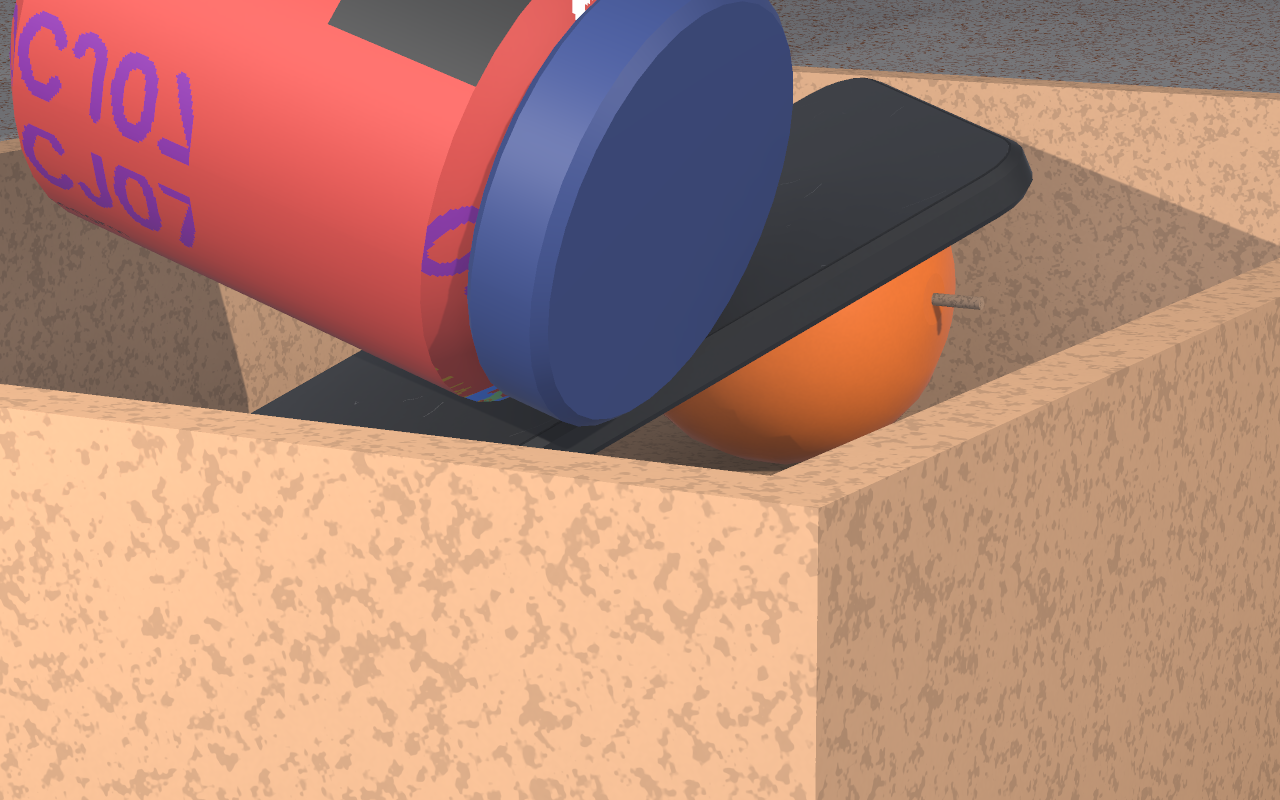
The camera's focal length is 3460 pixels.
Operator: I'd like the distance from the camera to the jar located at (431, 170). Measure in cm.
Robot: 51.6
Operator: I'd like the distance from the camera to pixel (453, 773). Measure in cm.
Robot: 37.4
Operator: I'd like the distance from the camera to pixel (217, 638). Measure in cm.
Robot: 38.7
Operator: I'd like the distance from the camera to pixel (1265, 75). Measure in cm.
Robot: 144.4
Operator: I'd like the distance from the camera to pixel (2, 541). Measure in cm.
Robot: 40.0
Operator: I'd like the distance from the camera to pixel (656, 271). Measure in cm.
Robot: 54.6
Operator: Estimate the distance between the camera and pixel (556, 377). Measure in cm.
Robot: 53.0
